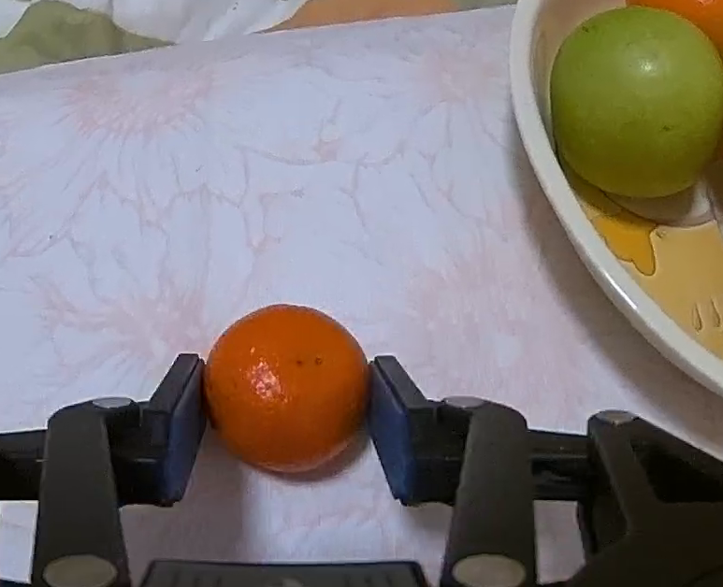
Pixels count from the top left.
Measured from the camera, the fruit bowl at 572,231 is 15.9 cm away.
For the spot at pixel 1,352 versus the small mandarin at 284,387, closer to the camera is the small mandarin at 284,387.
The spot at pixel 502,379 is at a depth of 17.7 cm.
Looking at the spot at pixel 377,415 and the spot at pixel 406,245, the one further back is the spot at pixel 406,245.
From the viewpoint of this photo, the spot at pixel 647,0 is 20.3 cm away.
